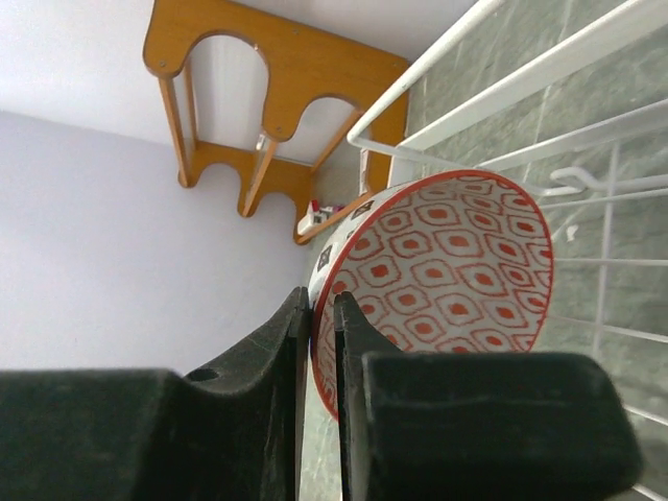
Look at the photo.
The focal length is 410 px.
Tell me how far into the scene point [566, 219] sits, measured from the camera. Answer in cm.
24.6
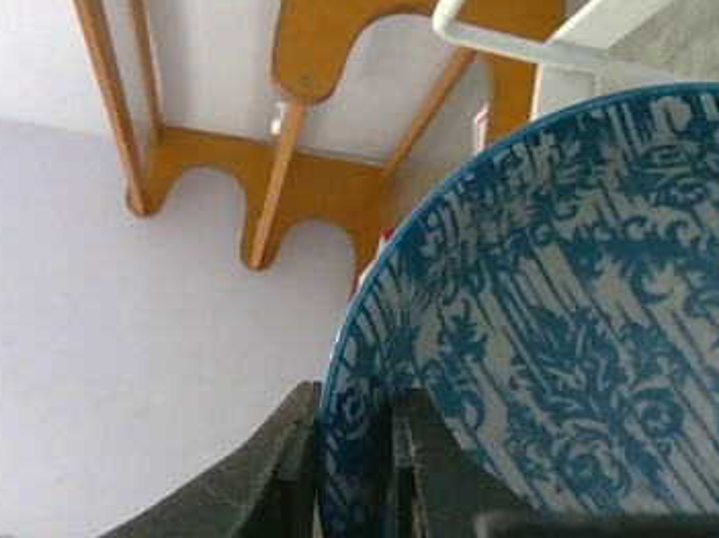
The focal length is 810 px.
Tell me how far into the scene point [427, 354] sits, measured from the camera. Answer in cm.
15.9
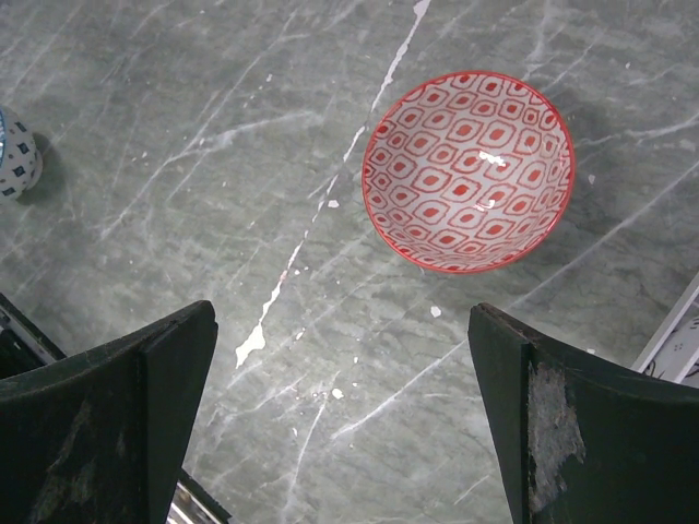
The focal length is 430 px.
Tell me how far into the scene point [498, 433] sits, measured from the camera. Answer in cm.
12.2
